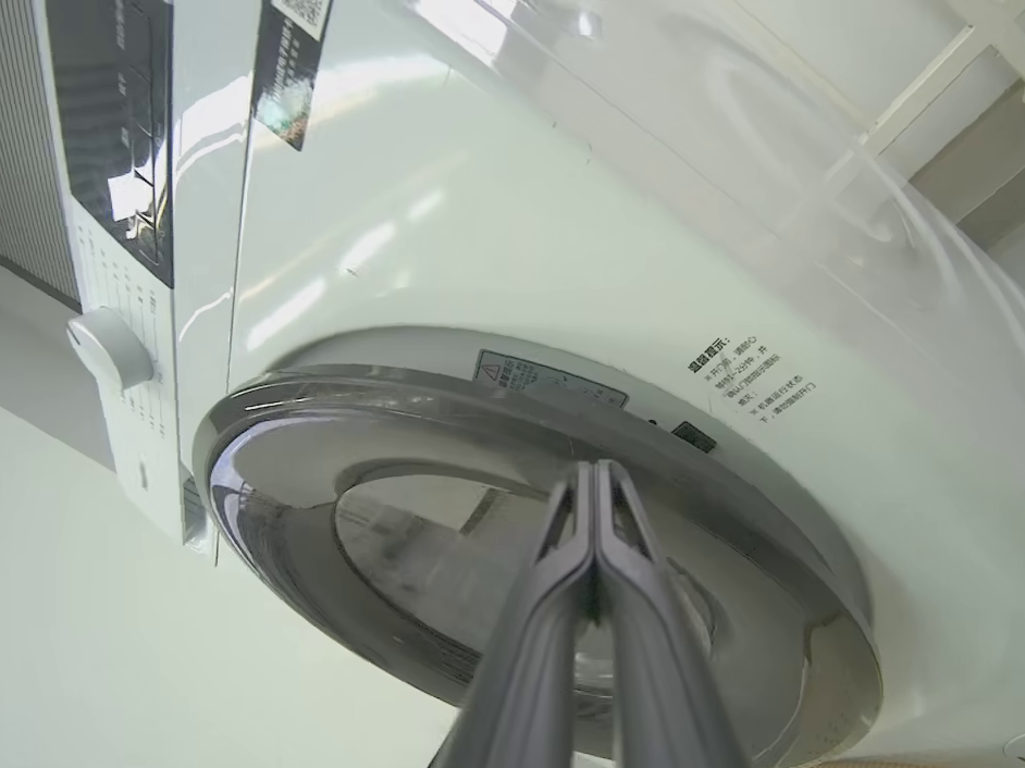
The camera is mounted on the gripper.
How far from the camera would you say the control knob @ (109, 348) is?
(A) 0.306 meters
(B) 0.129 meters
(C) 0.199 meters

(A)

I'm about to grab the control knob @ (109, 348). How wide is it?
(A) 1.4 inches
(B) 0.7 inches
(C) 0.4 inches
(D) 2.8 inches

(A)

